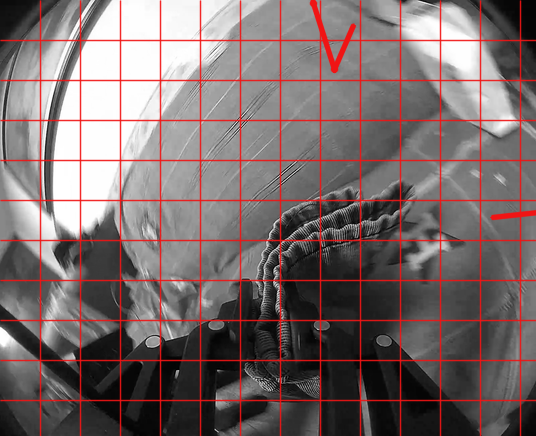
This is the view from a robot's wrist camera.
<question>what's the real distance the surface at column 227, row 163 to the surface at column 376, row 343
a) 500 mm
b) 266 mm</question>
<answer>a) 500 mm</answer>
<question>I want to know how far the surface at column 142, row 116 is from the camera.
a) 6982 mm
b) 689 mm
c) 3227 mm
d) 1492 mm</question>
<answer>b) 689 mm</answer>
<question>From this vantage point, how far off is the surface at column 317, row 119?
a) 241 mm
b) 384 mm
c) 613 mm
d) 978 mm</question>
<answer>b) 384 mm</answer>
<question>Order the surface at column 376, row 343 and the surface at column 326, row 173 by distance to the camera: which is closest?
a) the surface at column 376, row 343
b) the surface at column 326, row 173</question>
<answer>a) the surface at column 376, row 343</answer>
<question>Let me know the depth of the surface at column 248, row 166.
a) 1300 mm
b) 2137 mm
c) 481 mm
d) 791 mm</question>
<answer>c) 481 mm</answer>
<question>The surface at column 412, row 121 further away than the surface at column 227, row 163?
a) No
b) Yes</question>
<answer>a) No</answer>
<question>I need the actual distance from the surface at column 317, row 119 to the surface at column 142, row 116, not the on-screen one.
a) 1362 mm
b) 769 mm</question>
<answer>b) 769 mm</answer>
